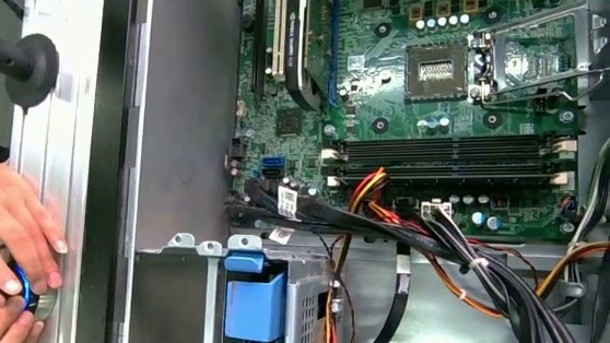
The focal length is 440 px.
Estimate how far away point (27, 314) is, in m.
0.42
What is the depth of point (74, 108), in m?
0.46
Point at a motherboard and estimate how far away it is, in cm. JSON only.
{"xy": [431, 67], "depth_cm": 31.1}
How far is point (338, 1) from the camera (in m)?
0.34
